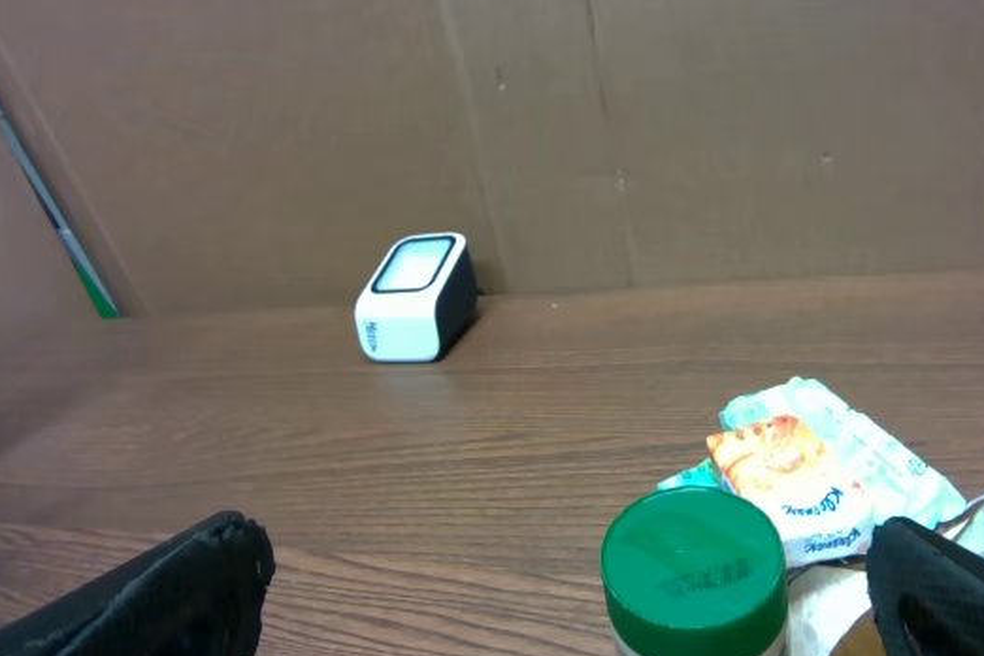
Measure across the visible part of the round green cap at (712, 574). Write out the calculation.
True size ≈ 6.1 cm
Edges: (602, 574), (783, 574)
Size in pixels = 783 − 602 = 181 px
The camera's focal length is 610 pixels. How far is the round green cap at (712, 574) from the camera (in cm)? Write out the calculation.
Depth = focal length × true size / size in pixels = 610 × 6.1 / 181 = 20.6 cm
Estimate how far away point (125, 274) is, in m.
0.921
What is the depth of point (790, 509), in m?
0.269
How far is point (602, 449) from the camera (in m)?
0.413
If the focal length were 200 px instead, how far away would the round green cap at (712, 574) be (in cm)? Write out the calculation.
Depth = focal length × true size / size in pixels = 200 × 6.1 / 181 = 6.7 cm
